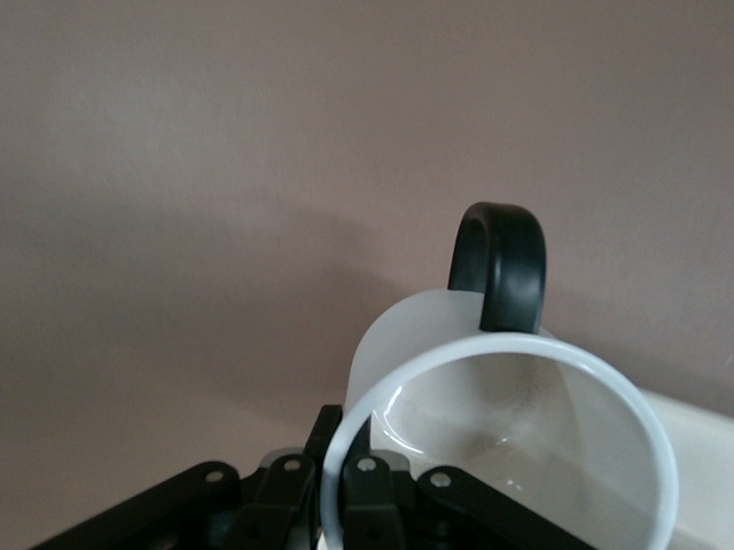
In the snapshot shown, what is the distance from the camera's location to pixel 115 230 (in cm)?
29.2

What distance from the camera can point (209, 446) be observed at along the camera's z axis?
0.300 m

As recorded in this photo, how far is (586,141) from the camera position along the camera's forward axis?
0.279 meters

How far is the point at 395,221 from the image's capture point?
0.286m

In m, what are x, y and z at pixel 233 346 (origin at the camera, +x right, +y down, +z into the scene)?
(-0.091, 0.044, 0.295)

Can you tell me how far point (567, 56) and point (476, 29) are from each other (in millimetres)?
59

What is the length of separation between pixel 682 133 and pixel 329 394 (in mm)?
281

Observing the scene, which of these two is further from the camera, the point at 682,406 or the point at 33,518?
the point at 33,518

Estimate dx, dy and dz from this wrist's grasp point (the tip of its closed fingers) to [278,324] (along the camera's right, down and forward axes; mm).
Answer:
(-51, -33, 129)

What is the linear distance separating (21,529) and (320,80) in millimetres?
368

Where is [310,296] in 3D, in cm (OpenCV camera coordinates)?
(-3.9, 1.1, 29.1)

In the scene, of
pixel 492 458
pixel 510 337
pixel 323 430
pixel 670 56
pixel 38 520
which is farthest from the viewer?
pixel 38 520

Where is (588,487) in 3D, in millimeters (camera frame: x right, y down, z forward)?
(69, 66, 140)

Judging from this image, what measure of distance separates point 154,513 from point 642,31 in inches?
13.67

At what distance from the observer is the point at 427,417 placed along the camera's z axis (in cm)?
18.5

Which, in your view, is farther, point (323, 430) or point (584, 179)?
point (584, 179)

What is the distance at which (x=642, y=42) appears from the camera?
0.899ft

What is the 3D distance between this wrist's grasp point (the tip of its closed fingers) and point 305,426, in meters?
0.142

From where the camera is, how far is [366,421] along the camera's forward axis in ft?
0.397

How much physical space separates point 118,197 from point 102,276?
54mm

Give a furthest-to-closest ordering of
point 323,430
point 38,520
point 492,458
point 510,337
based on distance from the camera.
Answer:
1. point 38,520
2. point 492,458
3. point 323,430
4. point 510,337

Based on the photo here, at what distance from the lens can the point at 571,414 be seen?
0.151m

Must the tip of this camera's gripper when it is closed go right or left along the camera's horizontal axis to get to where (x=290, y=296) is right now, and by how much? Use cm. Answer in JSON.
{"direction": "left", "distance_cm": 4.2}

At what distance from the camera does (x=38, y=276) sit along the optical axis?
11.63 inches

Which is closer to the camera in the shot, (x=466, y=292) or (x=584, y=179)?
(x=466, y=292)

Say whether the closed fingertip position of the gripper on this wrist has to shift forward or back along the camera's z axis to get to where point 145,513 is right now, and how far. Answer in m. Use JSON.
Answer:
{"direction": "back", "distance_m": 0.067}

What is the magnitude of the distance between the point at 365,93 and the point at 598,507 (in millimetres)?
249
